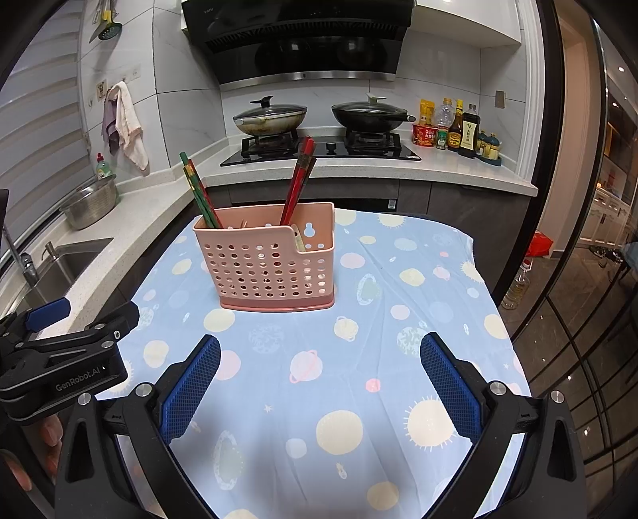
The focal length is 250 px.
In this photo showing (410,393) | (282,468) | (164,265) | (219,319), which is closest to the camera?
(282,468)

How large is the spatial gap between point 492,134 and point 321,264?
115.1 cm

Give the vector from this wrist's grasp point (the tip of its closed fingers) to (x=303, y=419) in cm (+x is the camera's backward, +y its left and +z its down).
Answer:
(-11.4, 2.0, 13.5)

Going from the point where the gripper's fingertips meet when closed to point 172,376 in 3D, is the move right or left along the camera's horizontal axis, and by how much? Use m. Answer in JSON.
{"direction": "left", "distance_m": 0.054}

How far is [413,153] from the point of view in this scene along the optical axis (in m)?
0.855

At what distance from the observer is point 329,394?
0.268 metres

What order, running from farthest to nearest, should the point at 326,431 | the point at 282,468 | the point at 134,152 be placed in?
the point at 134,152, the point at 326,431, the point at 282,468

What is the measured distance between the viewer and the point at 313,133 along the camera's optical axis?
1.172 m

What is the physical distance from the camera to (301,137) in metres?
1.148

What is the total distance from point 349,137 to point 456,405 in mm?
1132

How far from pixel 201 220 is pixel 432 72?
136.5 centimetres

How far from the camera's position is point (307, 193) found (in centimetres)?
81.2

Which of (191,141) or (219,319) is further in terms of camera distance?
(191,141)

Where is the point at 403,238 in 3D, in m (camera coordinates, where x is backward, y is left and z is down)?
(-0.512, -0.179, -0.065)

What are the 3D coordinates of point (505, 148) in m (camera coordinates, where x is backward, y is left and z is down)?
(-0.842, -0.898, -0.581)

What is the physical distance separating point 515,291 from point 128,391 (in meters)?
1.738

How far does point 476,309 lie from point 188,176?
493 millimetres

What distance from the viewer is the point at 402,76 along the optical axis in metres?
0.945

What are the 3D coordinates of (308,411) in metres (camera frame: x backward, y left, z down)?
(-0.250, 0.014, 0.164)

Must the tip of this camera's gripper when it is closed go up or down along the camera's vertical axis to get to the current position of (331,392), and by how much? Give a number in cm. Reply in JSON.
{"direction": "down", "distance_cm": 11.1}

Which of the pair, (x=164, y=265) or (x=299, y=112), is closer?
(x=164, y=265)

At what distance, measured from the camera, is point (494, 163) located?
0.878 metres

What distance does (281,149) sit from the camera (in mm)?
922

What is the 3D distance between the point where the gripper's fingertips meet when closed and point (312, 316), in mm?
235

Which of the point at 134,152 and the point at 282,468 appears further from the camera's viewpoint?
the point at 134,152

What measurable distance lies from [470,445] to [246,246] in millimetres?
372

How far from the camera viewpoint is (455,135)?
3.090 feet
